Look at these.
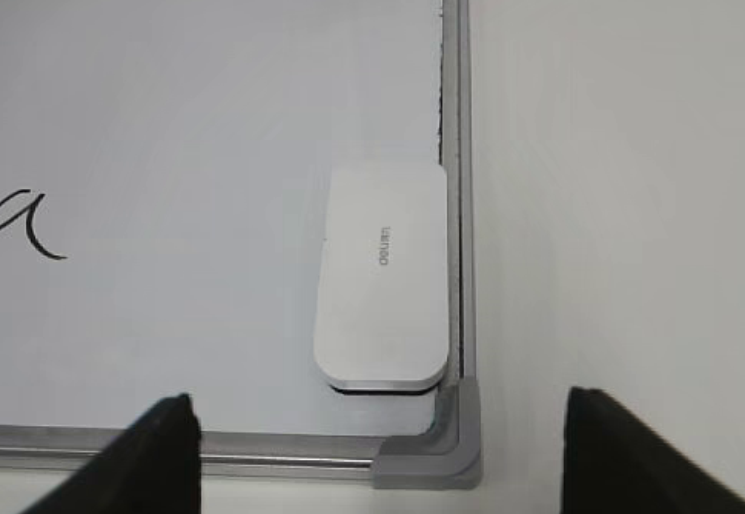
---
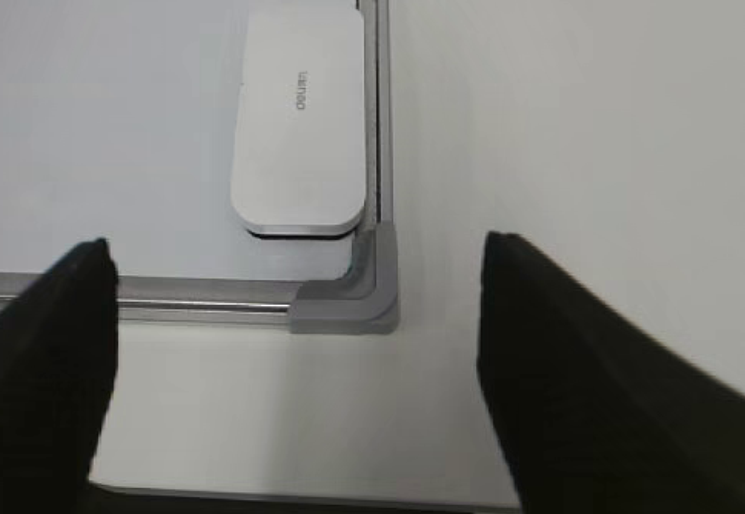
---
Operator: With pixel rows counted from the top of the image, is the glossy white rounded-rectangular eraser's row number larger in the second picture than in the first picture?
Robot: No.
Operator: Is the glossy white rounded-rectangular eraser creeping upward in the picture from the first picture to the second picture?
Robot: Yes.
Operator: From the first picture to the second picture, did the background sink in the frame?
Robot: No.
